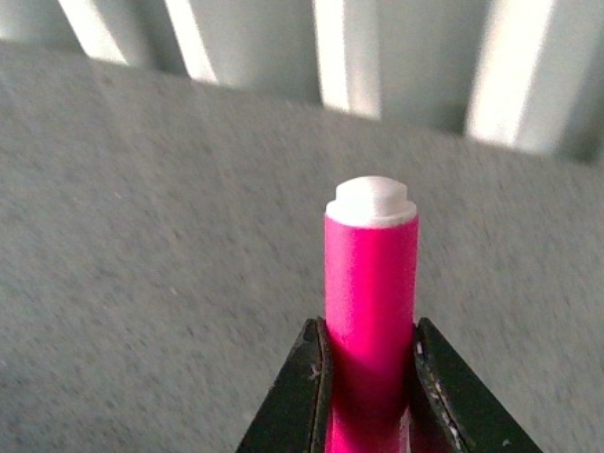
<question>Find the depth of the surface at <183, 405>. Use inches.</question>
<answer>12.6 inches</answer>
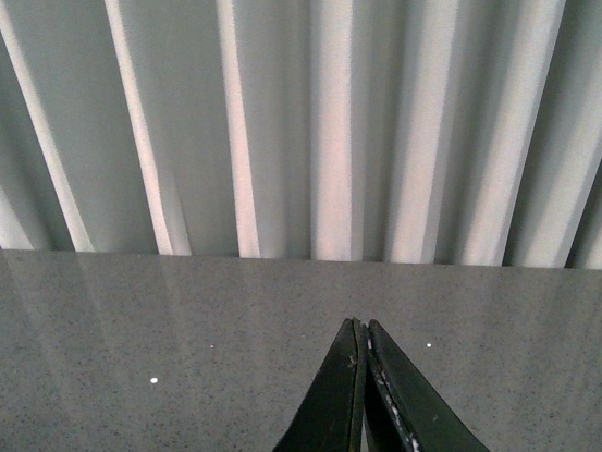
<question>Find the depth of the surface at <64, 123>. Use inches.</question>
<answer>22.6 inches</answer>
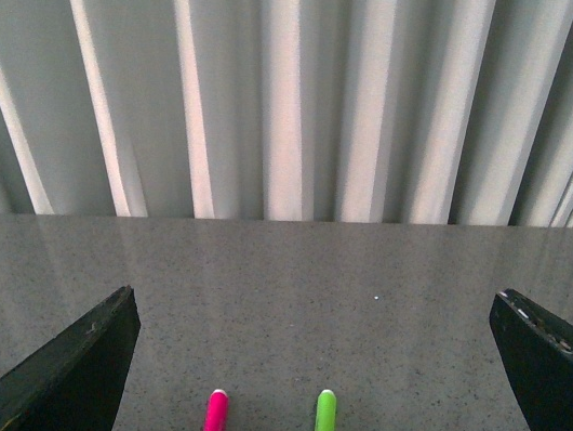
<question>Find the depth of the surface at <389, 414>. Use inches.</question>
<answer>15.1 inches</answer>
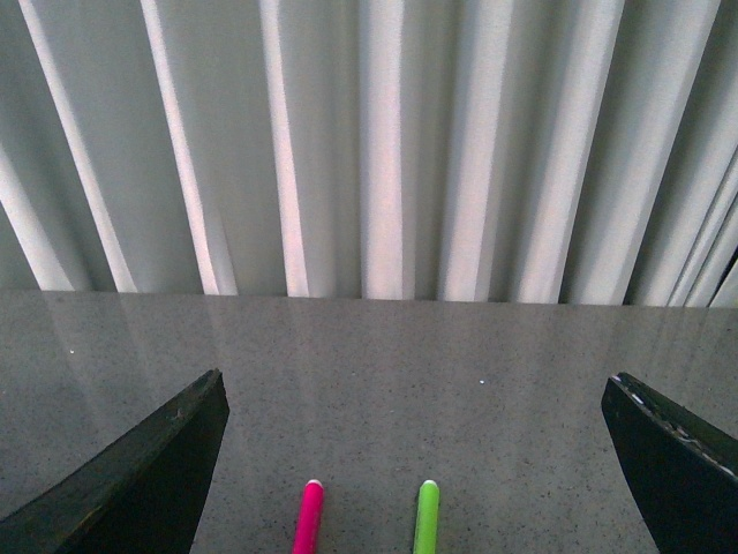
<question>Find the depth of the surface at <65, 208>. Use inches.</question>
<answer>26.0 inches</answer>
